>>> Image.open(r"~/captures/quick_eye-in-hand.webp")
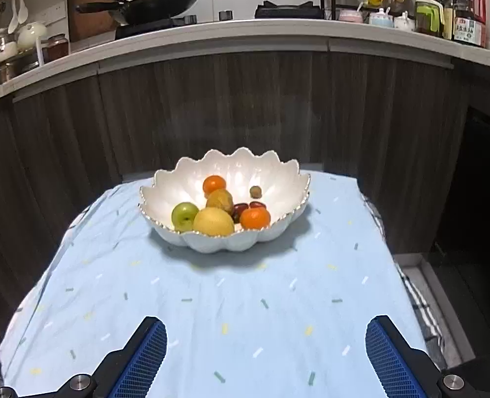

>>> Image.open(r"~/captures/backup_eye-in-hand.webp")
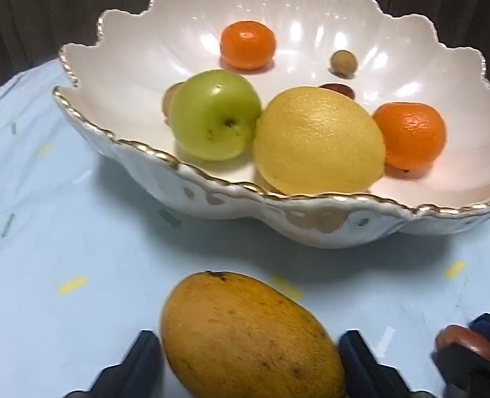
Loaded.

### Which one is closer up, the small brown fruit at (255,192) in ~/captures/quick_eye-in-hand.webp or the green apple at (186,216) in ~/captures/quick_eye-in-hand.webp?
the green apple

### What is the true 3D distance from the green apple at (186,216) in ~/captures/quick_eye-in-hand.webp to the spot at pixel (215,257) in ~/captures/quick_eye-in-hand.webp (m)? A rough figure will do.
0.08 m

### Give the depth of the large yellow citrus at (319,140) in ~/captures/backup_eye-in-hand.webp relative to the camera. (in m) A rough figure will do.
0.13 m

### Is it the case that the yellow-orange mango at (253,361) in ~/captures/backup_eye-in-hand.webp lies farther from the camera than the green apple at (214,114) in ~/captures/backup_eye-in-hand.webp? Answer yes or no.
no

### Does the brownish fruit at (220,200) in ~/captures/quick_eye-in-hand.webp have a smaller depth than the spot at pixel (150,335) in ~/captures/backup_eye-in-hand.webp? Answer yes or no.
no

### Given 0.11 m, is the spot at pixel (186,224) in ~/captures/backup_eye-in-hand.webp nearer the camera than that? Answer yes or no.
no

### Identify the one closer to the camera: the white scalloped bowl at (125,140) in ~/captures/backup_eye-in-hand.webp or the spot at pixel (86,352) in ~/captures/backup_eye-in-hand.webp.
the white scalloped bowl at (125,140) in ~/captures/backup_eye-in-hand.webp

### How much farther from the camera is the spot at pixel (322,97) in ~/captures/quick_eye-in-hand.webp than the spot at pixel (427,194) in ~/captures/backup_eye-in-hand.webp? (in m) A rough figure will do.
0.55 m

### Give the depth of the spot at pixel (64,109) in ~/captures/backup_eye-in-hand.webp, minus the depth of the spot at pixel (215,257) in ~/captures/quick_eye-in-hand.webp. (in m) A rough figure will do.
-0.32 m

